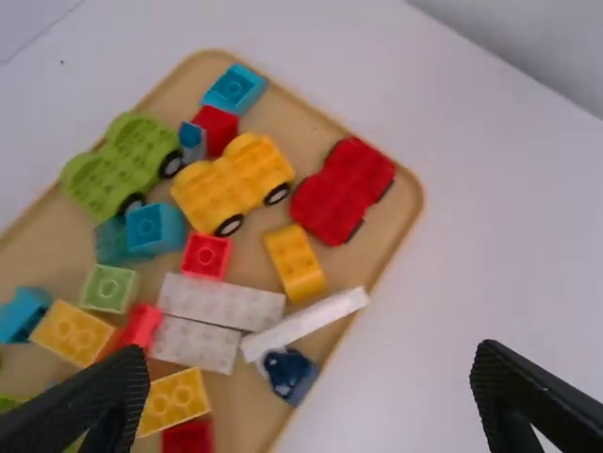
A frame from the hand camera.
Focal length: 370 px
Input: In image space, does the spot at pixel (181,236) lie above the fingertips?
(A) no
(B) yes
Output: (B) yes
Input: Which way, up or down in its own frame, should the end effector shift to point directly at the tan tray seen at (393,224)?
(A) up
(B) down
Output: (B) down
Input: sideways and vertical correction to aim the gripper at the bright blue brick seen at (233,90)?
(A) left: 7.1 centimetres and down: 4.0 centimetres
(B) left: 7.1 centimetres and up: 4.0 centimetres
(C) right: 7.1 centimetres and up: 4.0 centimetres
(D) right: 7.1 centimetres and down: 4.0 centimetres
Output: (B) left: 7.1 centimetres and up: 4.0 centimetres
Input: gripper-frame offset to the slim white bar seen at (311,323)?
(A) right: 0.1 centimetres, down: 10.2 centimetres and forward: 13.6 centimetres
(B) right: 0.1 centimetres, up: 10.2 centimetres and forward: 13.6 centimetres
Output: (A) right: 0.1 centimetres, down: 10.2 centimetres and forward: 13.6 centimetres
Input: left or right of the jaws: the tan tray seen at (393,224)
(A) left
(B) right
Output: (B) right
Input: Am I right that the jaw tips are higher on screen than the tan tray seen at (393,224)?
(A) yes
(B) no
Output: (B) no
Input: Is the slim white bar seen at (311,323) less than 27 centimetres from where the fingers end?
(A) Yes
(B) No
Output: (A) Yes
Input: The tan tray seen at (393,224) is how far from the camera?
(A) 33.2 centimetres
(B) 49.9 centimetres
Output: (A) 33.2 centimetres
